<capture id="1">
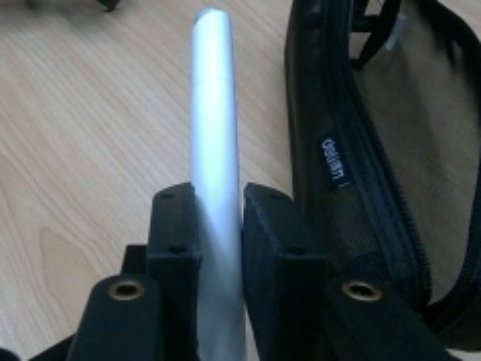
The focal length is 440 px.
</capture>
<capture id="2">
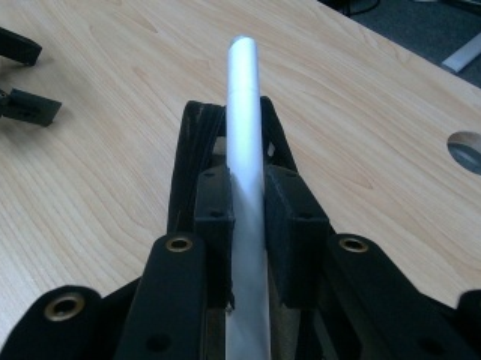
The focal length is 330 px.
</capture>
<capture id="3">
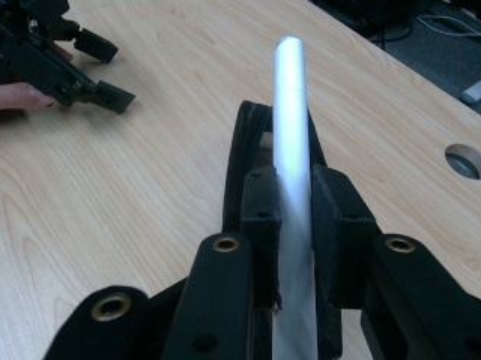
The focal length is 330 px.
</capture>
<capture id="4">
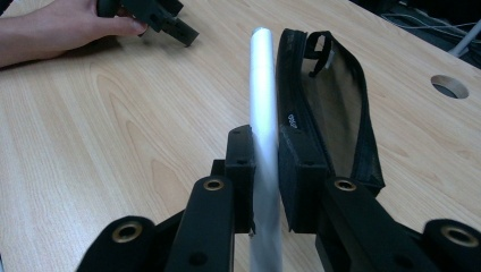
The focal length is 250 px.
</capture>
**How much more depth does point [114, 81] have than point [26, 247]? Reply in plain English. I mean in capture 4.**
Point [114, 81] sits 113mm further back.

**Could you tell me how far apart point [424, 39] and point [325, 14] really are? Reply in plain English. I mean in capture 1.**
Roughly 63mm.

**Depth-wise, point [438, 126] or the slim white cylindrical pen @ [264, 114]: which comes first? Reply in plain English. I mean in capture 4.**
That would be the slim white cylindrical pen @ [264, 114].

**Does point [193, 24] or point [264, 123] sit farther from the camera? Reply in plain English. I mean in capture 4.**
The farther one is point [193, 24].

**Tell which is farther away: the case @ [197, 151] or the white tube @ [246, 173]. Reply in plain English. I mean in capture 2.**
It's the case.

